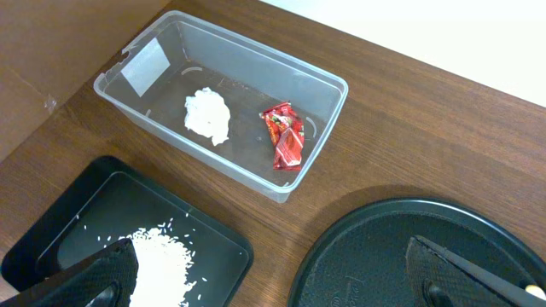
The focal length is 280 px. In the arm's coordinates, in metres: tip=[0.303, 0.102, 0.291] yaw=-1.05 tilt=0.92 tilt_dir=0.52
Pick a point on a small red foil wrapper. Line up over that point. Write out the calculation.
Small red foil wrapper: pixel (283, 120)
Spot straight below the gripper: (273, 280)
Error right in the picture ≈ 0.015 m
Error up in the picture ≈ 0.224 m
Picture right, in the arm's axes = (cos(yaw), sin(yaw)) = (cos(-1.05), sin(-1.05)) = (0.498, -0.867)
Picture up, in the arm's axes = (-sin(yaw), cos(yaw)) = (0.867, 0.498)
Move = error right × picture right + error up × picture up = 0.015 × (0.498, -0.867) + 0.224 × (0.867, 0.498) = (0.202, 0.099) m
New position = tip + move = (0.303, 0.102) + (0.202, 0.099) = (0.505, 0.201) m
Distance to move = √(0.202² + 0.099²) = 0.225 m
Lined up already (within 0.02 m)? 0.225 ≥ 0.02, so no
